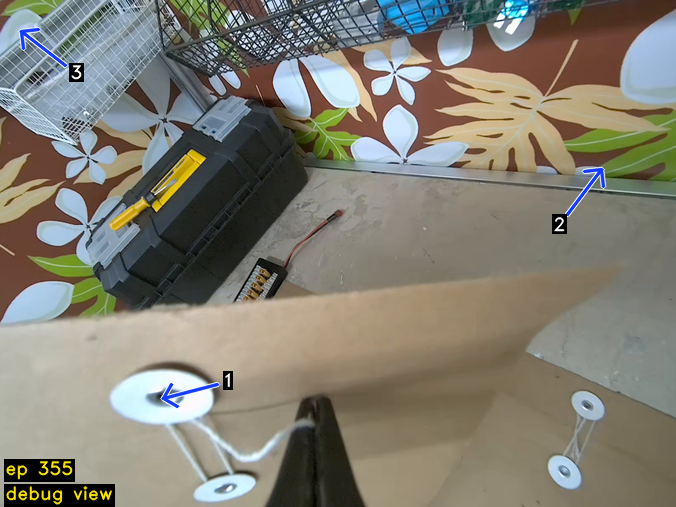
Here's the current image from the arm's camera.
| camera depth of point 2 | 43.2 cm |
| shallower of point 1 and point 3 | Point 1 |
